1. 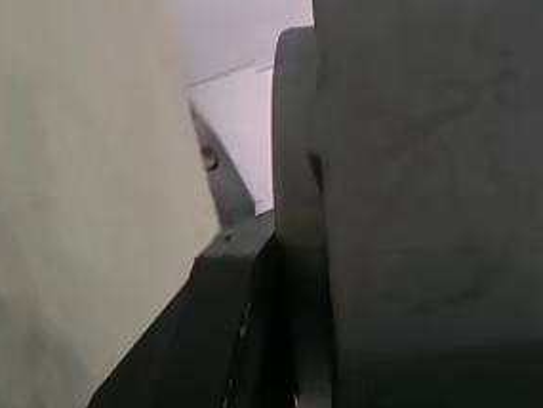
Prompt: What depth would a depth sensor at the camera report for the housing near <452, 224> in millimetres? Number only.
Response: 75

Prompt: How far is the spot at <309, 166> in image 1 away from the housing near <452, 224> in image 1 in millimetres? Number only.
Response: 18

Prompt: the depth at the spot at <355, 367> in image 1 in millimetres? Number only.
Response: 73

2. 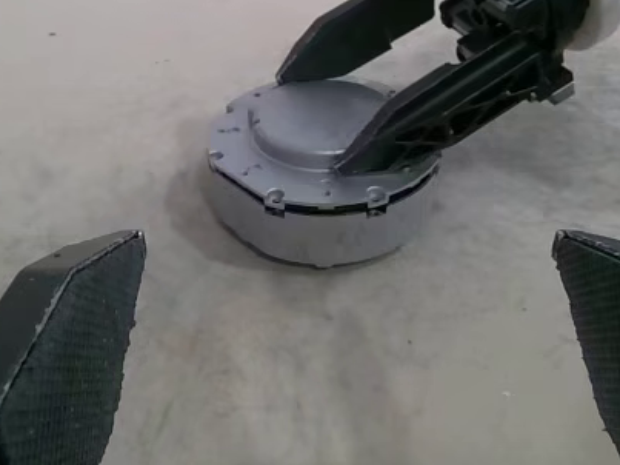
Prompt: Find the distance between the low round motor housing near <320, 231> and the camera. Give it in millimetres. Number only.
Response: 206

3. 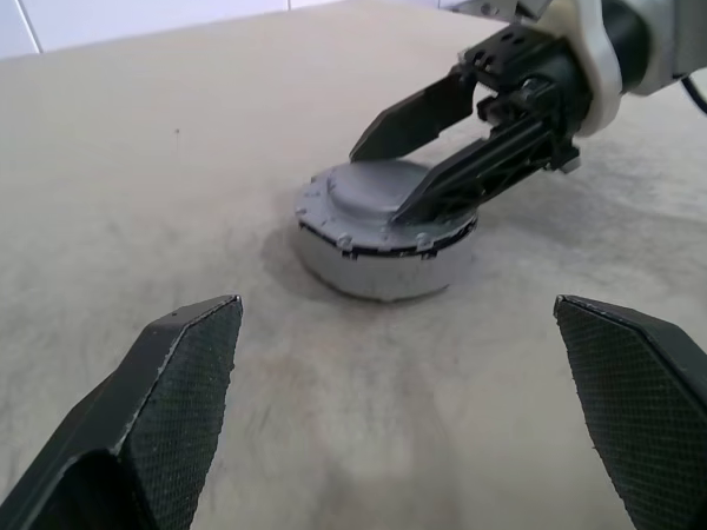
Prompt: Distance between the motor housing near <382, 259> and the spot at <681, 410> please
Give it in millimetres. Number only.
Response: 142

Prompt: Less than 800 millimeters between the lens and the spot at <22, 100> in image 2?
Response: Yes

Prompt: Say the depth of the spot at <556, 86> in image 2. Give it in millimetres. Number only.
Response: 205

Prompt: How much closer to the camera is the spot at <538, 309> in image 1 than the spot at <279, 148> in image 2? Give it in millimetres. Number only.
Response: 140

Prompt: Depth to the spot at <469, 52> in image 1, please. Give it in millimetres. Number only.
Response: 82

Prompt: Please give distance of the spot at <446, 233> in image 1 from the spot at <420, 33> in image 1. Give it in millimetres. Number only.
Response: 24

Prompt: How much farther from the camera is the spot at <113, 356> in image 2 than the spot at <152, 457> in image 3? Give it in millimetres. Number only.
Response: 26

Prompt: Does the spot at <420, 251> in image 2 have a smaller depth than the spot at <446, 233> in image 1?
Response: No

